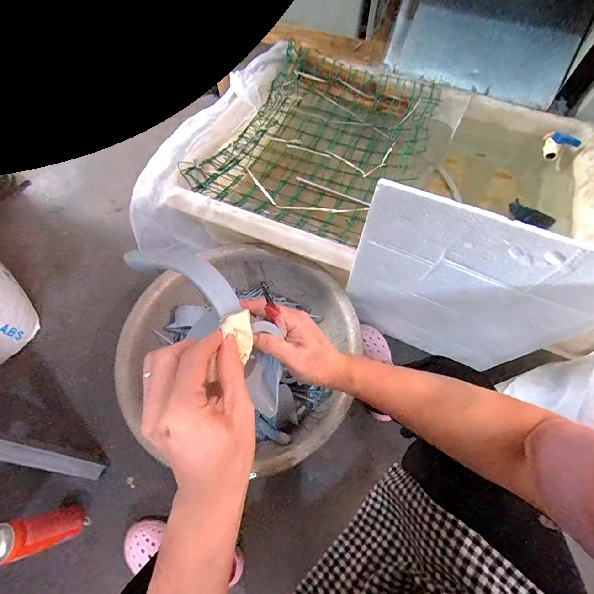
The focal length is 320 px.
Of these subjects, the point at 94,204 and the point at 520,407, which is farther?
the point at 94,204

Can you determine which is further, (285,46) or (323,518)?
(285,46)

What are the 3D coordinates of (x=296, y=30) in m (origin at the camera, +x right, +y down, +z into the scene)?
(-0.002, -0.940, 1.111)

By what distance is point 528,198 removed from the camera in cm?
101.4

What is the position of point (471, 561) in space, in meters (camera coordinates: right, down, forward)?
(0.186, 0.281, 0.335)

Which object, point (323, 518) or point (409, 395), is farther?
point (323, 518)

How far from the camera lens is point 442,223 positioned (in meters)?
0.475

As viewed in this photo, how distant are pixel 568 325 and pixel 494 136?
769 millimetres

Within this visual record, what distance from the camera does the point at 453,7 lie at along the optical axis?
1.062 m

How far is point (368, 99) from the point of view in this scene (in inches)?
42.76

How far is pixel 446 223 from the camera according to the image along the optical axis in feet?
1.547

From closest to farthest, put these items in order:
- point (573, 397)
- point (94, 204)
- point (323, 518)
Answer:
point (573, 397) < point (323, 518) < point (94, 204)

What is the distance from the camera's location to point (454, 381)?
0.340 metres

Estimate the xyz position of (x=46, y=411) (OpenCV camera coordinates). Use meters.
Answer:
(-0.663, 0.302, 0.835)

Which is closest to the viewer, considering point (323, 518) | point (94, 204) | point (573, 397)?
point (573, 397)

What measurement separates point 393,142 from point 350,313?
23.95 inches

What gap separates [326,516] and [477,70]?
1.375 meters

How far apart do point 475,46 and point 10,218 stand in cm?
165.2

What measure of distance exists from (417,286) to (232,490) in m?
0.549

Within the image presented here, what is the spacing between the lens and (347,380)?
325 mm

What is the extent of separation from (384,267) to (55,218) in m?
1.180

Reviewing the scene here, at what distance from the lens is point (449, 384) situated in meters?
0.337

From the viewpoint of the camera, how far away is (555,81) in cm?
101.4
